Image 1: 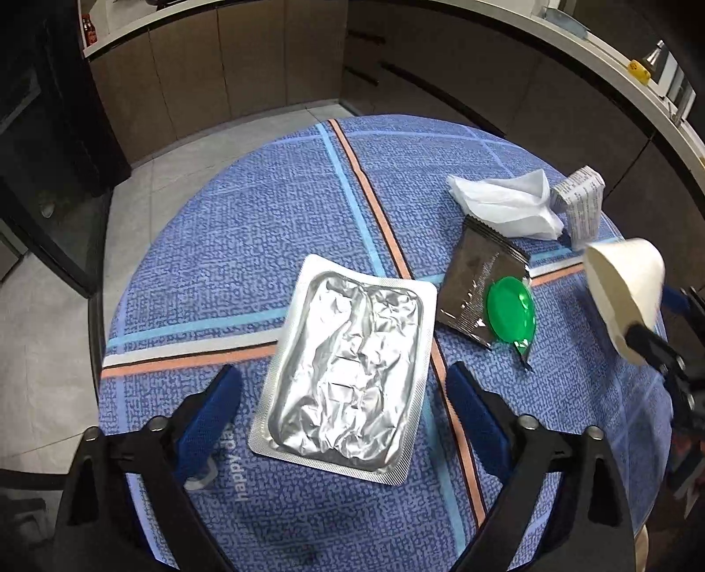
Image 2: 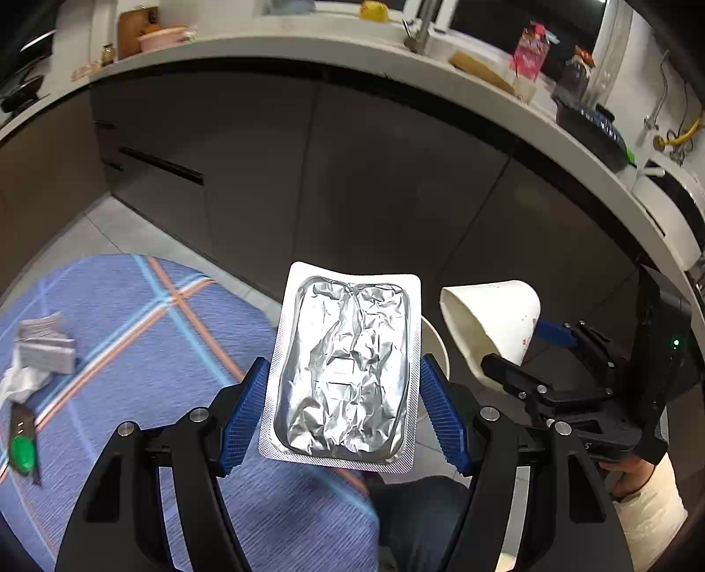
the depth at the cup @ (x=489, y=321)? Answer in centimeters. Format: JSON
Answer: {"answer_cm": 17}
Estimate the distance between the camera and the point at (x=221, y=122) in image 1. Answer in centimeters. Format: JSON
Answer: {"answer_cm": 108}
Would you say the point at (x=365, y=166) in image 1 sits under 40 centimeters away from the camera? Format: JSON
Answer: {"answer": true}
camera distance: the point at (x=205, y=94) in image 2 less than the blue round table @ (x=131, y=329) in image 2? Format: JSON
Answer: {"answer": false}
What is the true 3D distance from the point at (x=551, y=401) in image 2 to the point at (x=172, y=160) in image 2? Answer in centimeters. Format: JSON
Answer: {"answer_cm": 98}
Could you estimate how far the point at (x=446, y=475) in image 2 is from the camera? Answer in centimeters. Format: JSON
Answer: {"answer_cm": 70}
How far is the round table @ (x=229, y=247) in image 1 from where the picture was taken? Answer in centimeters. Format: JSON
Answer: {"answer_cm": 15}
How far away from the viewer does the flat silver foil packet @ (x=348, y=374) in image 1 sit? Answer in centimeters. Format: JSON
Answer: {"answer_cm": 11}
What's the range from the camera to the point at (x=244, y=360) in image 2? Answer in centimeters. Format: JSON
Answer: {"answer_cm": 21}
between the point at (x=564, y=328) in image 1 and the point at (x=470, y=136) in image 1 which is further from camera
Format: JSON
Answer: {"answer": "point at (x=470, y=136) in image 1"}
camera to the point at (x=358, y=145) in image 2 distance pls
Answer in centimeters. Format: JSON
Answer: {"answer_cm": 42}
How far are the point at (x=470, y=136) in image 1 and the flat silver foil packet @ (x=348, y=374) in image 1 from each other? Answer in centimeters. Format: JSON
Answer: {"answer_cm": 28}
